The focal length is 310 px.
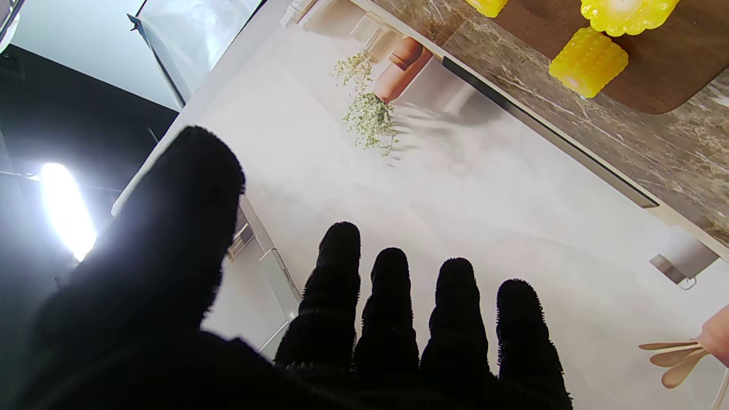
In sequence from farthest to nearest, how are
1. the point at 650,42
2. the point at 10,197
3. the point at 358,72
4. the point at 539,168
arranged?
the point at 10,197 → the point at 358,72 → the point at 539,168 → the point at 650,42

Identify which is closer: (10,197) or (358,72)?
(358,72)

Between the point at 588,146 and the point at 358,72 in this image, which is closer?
the point at 588,146

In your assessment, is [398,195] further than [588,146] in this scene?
Yes

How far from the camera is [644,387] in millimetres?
467

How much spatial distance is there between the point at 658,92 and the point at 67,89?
357.9cm

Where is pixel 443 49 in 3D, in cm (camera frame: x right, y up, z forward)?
(14.5, 30.6, 59.3)

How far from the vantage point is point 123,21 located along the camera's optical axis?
232.1cm

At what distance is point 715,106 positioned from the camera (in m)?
0.225

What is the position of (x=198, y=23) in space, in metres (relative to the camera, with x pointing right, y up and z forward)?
(-1.231, 1.354, 2.233)

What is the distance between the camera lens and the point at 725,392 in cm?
42.5

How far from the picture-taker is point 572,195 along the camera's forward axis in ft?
1.840

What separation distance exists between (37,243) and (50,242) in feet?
0.204

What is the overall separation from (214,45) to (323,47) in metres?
1.649

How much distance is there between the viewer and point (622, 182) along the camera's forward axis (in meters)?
0.495

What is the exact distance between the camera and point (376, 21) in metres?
0.815

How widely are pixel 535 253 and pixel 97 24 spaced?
326.1 cm

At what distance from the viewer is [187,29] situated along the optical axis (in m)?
2.280

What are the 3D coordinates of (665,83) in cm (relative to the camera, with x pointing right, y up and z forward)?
(22.1, 9.4, 22.7)

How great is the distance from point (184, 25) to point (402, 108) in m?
2.387

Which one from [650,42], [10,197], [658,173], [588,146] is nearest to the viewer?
[650,42]

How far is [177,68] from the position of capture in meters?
2.285

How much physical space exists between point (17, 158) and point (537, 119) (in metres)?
3.318
